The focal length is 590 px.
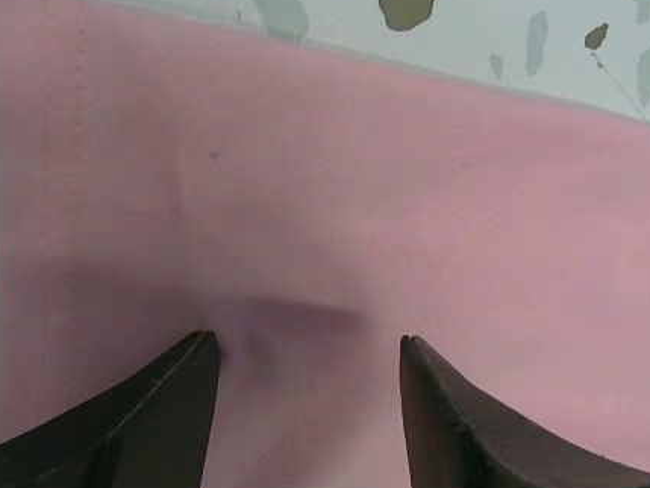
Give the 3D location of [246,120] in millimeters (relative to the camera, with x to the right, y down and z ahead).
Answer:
(-19, -30, 144)

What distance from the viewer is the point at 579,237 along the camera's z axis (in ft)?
0.641

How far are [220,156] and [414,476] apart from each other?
3.34 inches

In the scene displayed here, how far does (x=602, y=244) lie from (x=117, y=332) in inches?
6.21

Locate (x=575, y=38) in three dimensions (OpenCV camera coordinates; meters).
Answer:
(0.076, -0.062, 0.177)

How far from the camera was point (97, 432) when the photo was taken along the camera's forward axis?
0.278ft

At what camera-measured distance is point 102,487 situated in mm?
74

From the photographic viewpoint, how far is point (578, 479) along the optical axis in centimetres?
6.3

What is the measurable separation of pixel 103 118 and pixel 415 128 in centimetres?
8.0

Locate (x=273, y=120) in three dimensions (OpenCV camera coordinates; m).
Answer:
(-0.013, -0.030, 0.147)

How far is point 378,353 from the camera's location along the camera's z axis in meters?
0.174

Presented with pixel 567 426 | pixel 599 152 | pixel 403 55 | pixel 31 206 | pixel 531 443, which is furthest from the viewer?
pixel 567 426

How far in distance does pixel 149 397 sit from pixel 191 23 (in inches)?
3.29

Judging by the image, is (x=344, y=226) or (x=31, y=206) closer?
(x=31, y=206)

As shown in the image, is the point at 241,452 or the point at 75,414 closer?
the point at 75,414

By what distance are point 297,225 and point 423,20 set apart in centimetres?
6.4

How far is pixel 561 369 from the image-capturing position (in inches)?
8.10

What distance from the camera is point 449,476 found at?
85 millimetres

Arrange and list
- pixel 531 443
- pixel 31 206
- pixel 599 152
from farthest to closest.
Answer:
pixel 599 152 > pixel 31 206 > pixel 531 443

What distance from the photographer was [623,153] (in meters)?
0.195

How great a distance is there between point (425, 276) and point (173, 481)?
95 millimetres

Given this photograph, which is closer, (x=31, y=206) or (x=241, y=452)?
(x=31, y=206)

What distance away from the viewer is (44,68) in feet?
0.411
